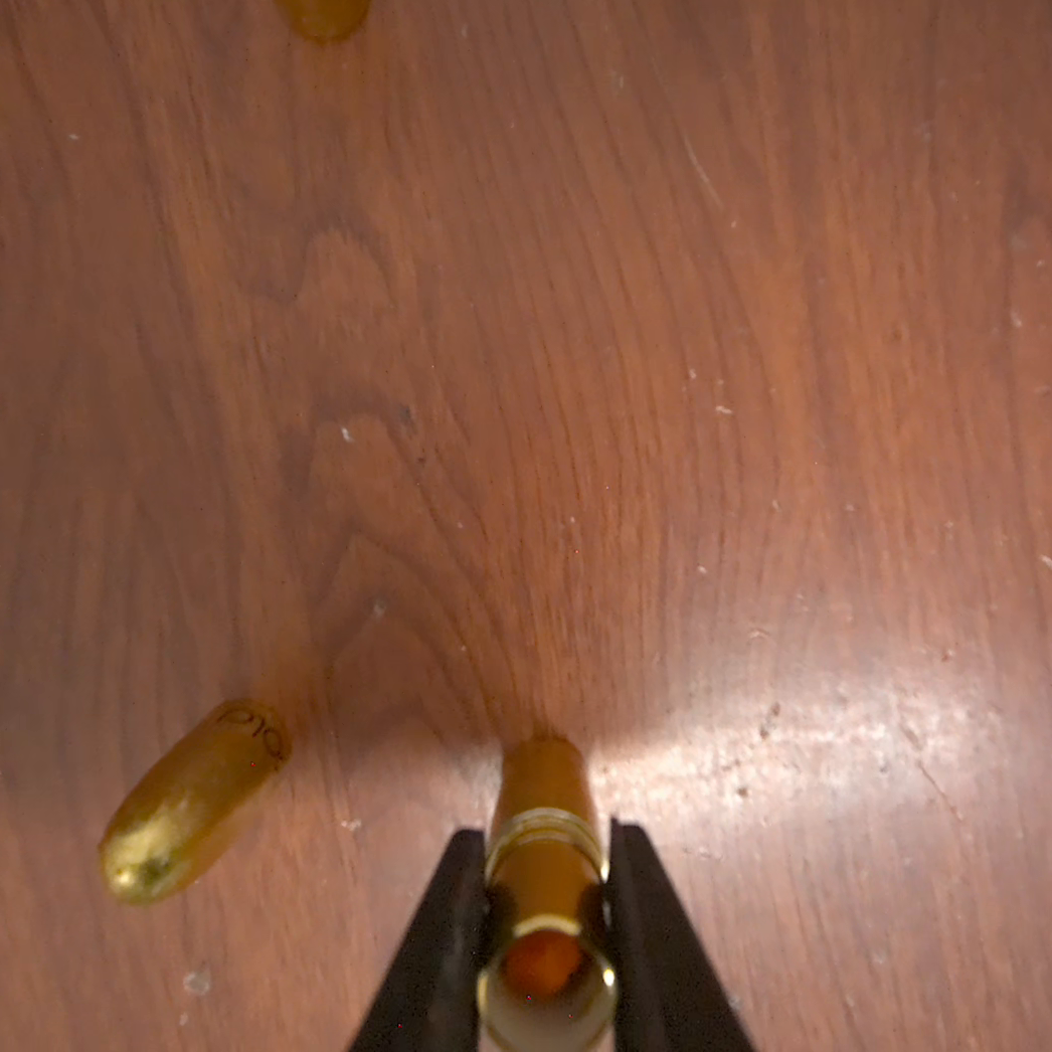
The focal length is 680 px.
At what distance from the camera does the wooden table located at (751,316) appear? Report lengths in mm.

Around 133 millimetres.

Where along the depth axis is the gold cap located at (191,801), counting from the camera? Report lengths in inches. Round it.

4 inches or so.

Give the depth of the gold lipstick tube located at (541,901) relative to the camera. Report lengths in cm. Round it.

The gold lipstick tube located at (541,901) sits about 8 centimetres away.

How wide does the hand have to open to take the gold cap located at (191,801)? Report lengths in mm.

Around 17 millimetres across.

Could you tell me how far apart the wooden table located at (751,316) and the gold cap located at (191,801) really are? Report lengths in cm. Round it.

Looks like 13 centimetres.

